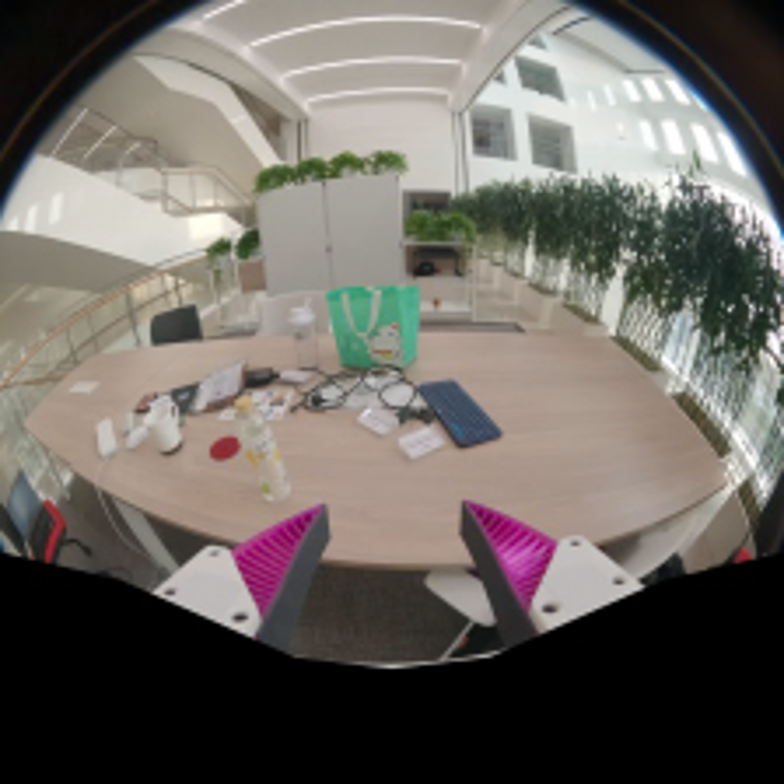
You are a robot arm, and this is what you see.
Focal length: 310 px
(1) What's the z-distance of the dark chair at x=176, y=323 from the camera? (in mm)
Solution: 1665mm from the camera.
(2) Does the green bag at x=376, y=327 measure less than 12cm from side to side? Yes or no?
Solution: no
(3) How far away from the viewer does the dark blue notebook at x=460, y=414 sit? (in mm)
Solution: It's roughly 754mm from the lens.
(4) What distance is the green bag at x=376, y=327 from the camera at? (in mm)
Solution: The green bag at x=376, y=327 sits about 912mm away.
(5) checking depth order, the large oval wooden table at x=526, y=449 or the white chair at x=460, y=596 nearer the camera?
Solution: The white chair, it seems.
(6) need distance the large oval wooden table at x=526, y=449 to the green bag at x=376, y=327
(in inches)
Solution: Somewhere around 21.7in.
